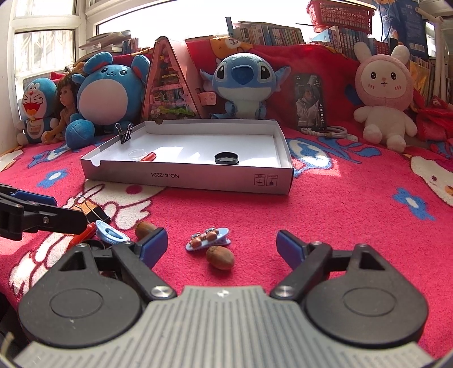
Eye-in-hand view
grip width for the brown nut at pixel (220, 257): 23 mm
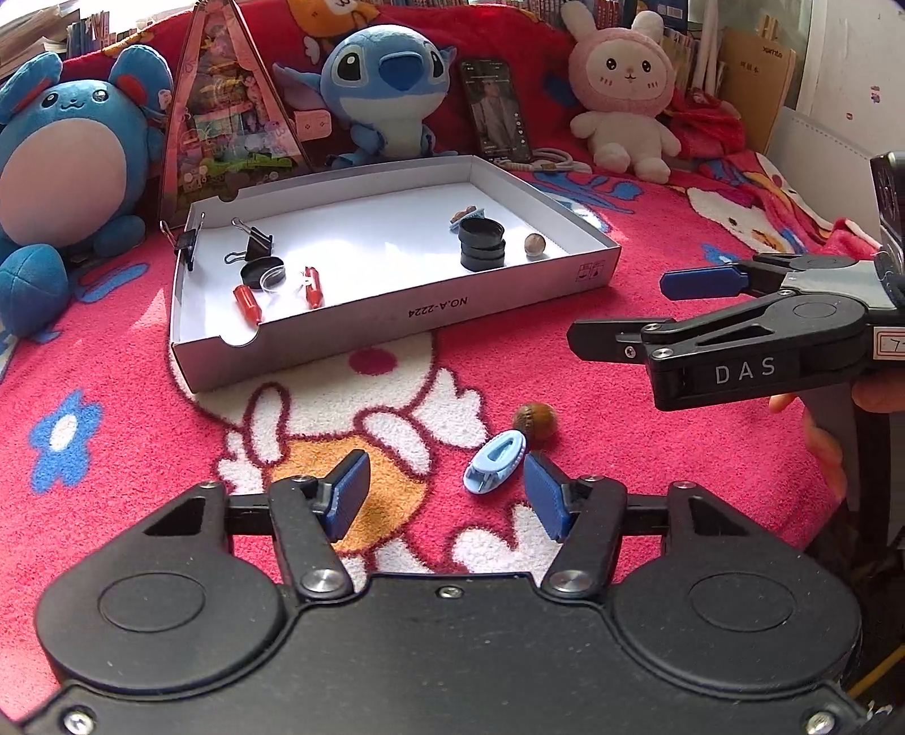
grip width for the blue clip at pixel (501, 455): 17 mm
